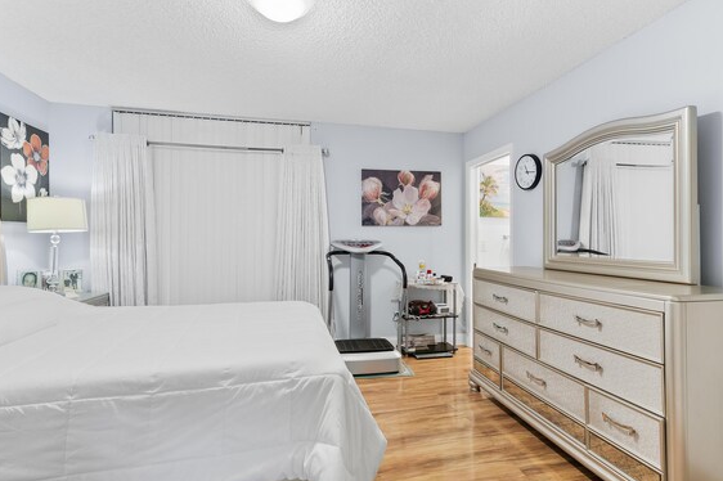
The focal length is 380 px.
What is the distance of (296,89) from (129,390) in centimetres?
270

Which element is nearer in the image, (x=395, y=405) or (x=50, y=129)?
(x=395, y=405)

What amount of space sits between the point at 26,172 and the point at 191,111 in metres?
1.46

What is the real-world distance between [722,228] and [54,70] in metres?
4.52

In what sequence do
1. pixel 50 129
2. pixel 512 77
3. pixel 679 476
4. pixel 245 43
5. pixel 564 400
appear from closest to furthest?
pixel 679 476, pixel 564 400, pixel 245 43, pixel 512 77, pixel 50 129

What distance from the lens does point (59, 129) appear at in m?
3.80

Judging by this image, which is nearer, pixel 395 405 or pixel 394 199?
pixel 395 405

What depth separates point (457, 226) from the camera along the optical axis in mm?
4647

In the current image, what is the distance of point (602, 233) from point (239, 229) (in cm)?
330

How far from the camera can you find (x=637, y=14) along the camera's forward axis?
7.18 feet

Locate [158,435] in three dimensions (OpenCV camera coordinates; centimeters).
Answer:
(-73, 71, 140)

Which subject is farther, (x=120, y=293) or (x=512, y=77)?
(x=120, y=293)

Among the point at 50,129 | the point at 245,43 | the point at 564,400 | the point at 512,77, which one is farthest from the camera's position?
the point at 50,129

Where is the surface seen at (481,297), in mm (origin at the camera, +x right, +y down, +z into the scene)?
(957, 455, 2977)

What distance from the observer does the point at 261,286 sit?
4118 millimetres

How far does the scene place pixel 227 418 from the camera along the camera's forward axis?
57.2 inches

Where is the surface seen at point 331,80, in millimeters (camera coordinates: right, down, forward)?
(-239, -1300, 3159)

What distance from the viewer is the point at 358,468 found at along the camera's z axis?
1530 millimetres

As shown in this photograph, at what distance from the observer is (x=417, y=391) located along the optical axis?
10.4 ft

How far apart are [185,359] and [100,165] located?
310 cm

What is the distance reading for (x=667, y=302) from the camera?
1.49 meters

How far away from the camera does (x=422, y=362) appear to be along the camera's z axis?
396 centimetres

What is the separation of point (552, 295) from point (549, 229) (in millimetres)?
925
